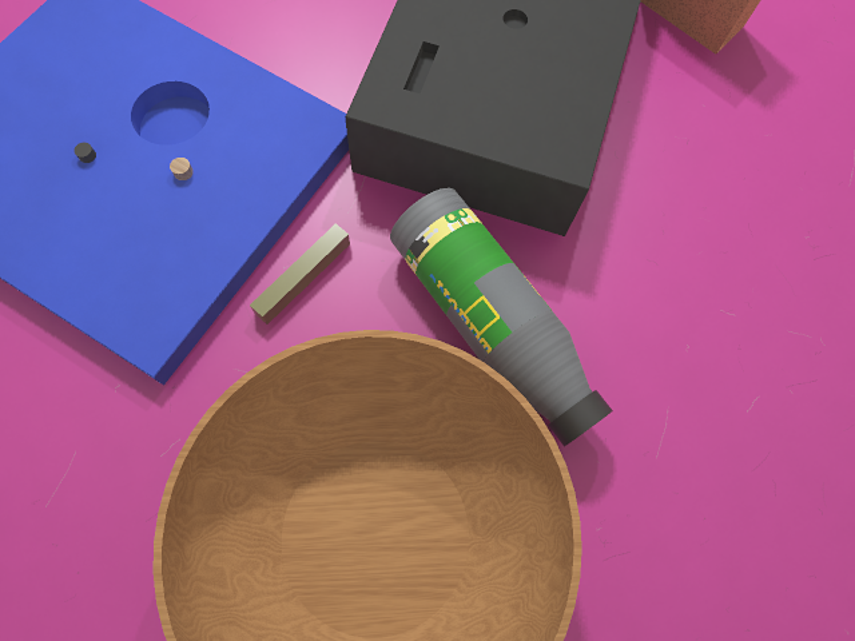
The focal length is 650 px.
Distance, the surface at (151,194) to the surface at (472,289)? 19.0 cm.
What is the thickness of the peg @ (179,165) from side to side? 1.1 cm.
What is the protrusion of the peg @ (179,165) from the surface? 0.7 cm.
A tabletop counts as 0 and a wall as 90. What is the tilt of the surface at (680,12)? 90°.
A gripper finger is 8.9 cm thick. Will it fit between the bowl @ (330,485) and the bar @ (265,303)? No.
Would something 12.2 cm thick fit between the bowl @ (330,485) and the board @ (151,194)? No.
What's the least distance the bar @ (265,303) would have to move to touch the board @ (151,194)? 1.6 cm.
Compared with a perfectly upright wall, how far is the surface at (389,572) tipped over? 90°.
